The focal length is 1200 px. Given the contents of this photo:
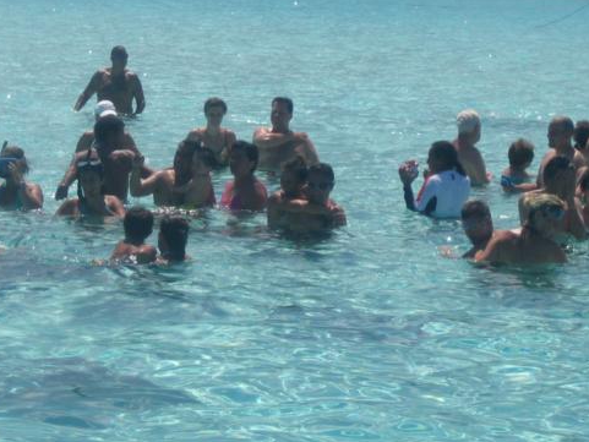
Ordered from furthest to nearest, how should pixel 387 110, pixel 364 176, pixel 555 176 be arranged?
pixel 387 110 > pixel 364 176 > pixel 555 176

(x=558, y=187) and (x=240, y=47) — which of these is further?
(x=240, y=47)

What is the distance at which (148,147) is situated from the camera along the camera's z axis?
16.5 meters

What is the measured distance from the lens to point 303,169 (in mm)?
10227

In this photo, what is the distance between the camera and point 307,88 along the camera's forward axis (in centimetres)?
2486

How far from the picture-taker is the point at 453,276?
950 centimetres

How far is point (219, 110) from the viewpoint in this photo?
12902 millimetres

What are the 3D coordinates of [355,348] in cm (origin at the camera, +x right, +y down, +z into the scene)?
(40, 83, 782)

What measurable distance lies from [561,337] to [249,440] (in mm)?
2702

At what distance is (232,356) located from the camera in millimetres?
7627

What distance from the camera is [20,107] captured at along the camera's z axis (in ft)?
67.0

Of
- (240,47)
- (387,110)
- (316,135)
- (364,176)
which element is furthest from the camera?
(240,47)

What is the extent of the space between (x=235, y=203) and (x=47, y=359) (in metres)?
3.92

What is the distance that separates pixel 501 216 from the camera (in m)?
12.1

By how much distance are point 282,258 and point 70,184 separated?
2.54 m

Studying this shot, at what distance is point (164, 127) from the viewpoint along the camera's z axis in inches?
726

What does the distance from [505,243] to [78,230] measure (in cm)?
365

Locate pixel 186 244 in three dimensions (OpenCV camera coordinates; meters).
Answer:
(-0.89, 0.19, 9.90)

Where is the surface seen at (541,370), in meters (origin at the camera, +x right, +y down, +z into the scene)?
(1.53, 0.93, 7.53)

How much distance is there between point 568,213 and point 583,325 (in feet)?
5.51

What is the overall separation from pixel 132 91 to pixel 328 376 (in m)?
10.8

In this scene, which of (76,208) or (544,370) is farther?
(76,208)
